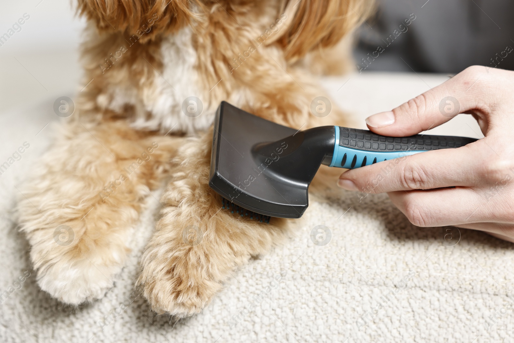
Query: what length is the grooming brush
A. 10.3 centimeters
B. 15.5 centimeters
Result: B
